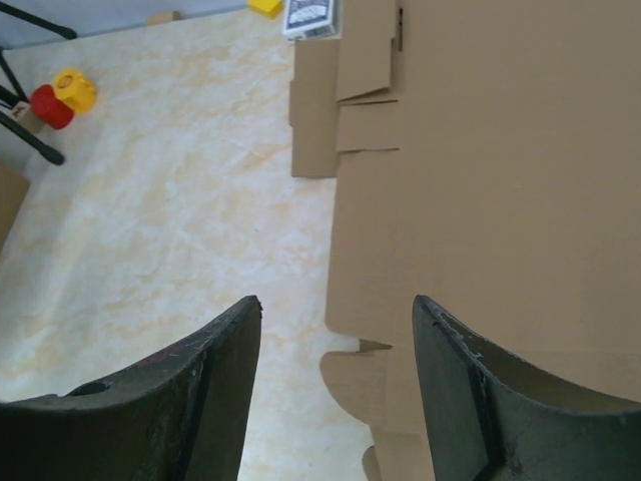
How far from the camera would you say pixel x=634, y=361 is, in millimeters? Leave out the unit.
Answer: 271
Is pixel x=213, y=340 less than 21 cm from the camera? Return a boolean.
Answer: True
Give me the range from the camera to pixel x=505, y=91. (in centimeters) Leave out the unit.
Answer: 38.4
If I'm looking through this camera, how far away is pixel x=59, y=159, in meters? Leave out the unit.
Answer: 0.596
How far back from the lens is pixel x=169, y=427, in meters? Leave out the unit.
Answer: 0.070
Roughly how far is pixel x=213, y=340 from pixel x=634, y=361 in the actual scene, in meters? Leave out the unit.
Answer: 0.295
